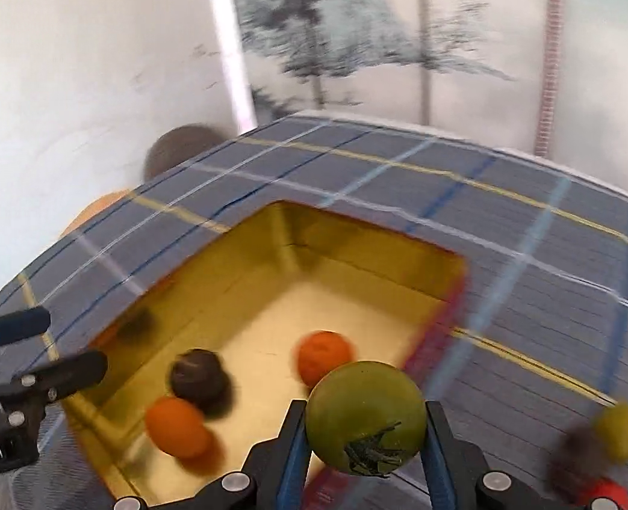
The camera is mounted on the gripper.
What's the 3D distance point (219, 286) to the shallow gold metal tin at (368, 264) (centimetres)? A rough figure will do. 12 cm
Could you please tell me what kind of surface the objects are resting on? They are on a table covered with a dark grey cloth patterned with blue, white and yellow lines.
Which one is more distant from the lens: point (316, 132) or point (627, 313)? Point (316, 132)
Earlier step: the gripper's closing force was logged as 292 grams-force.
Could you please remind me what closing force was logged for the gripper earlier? 292 grams-force
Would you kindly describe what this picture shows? A gripper holds a round green fruit-like object near an open gold-coloured box containing a few round items, on a table with a checked cloth.
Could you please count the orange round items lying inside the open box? There are two orange round items inside the box.
